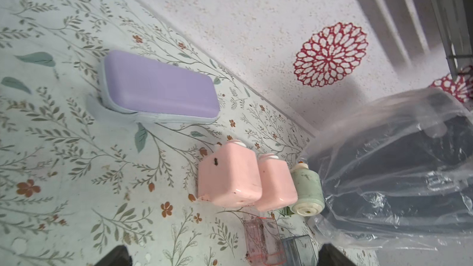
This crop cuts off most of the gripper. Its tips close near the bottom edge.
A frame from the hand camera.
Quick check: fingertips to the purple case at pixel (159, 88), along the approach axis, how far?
I'd say 18.4 cm.

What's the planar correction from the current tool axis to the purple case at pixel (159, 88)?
That's 8.6 cm left and 3.1 cm up.

